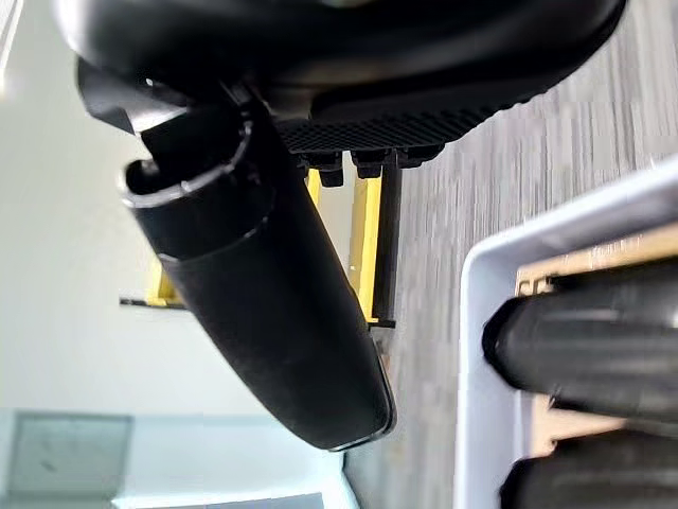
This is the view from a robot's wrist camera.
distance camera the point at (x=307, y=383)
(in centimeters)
About 8.3 centimeters.
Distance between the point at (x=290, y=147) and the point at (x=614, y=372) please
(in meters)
The distance is about 0.379 meters.
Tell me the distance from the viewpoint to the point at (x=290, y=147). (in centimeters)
7.6 centimeters.
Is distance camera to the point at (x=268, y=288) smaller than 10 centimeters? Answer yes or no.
Yes.
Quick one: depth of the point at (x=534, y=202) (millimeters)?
The depth is 1021 millimeters.
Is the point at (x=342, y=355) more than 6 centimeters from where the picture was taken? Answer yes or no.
Yes.
